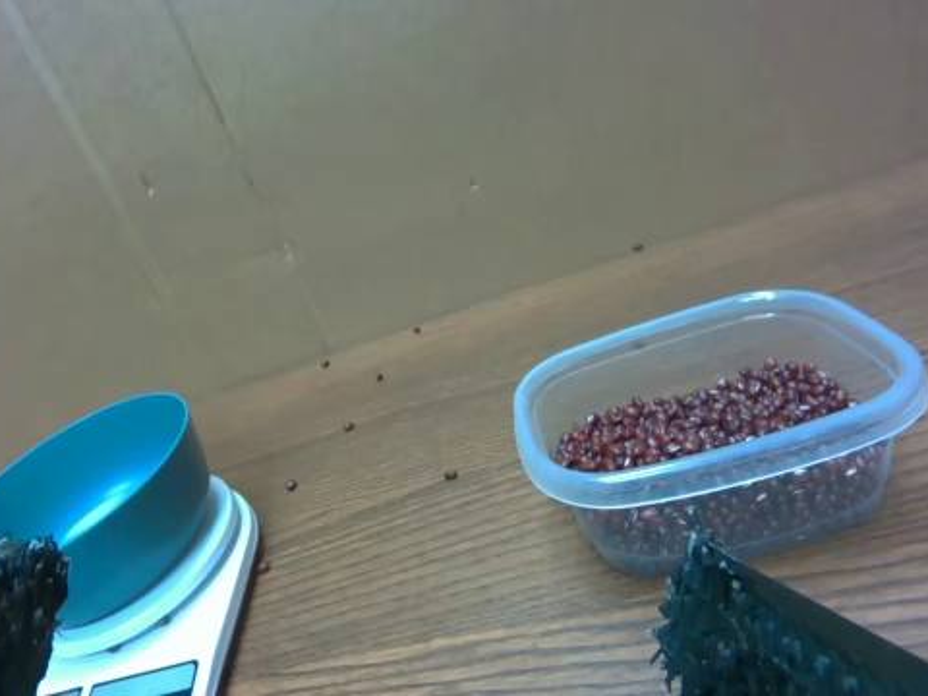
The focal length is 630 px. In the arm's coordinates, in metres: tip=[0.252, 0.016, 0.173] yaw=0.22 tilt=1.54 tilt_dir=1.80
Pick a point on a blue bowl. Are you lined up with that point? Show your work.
Blue bowl: pixel (147, 490)
Going straight down, the gripper lands: below the picture
Offset right in the picture: about -0.168 m
Offset up in the picture: about 0.196 m
Picture right, in the arm's axes = (cos(yaw), sin(yaw)) = (cos(0.22), sin(0.22)) = (0.976, 0.218)
Picture up, in the arm's axes = (-sin(yaw), cos(yaw)) = (-0.218, 0.976)
Move = offset right * picture right + offset up * picture up = -0.168 * (0.976, 0.218) + 0.196 * (-0.218, 0.976) = (-0.207, 0.155) m
New position = tip + move = (0.252, 0.016) + (-0.207, 0.155) = (0.045, 0.171) m
Distance to move = sqrt((-0.207)^2 + 0.155^2) = 0.259 m
Lined up (within 0.02 m)? 0.259 >= 0.02, so no
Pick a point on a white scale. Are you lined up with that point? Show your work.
White scale: pixel (151, 650)
Going straight down, the gripper lands: below the picture
Offset right in the picture: about -0.199 m
Offset up in the picture: about 0.161 m
Picture right, in the arm's axes = (cos(yaw), sin(yaw)) = (cos(0.22), sin(0.22)) = (0.976, 0.218)
Picture up, in the arm's axes = (-sin(yaw), cos(yaw)) = (-0.218, 0.976)
Move = offset right * picture right + offset up * picture up = -0.199 * (0.976, 0.218) + 0.161 * (-0.218, 0.976) = (-0.229, 0.114) m
New position = tip + move = (0.252, 0.016) + (-0.229, 0.114) = (0.023, 0.130) m
Distance to move = sqrt((-0.229)^2 + 0.114^2) = 0.256 m
Lined up (within 0.02 m)? 0.256 >= 0.02, so no
